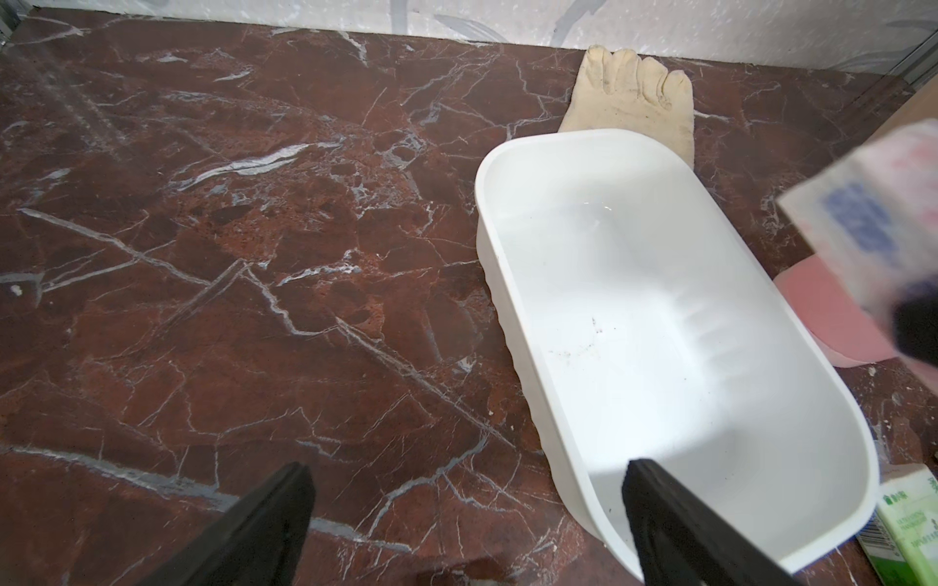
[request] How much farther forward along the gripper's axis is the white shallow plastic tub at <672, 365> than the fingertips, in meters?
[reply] approximately 0.125 m
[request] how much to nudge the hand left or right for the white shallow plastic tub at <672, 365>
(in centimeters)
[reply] right by 14.7 cm
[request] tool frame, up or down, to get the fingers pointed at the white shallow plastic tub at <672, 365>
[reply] down
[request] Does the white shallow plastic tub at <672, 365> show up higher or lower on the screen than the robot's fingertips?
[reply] higher
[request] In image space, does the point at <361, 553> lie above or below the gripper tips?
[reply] below
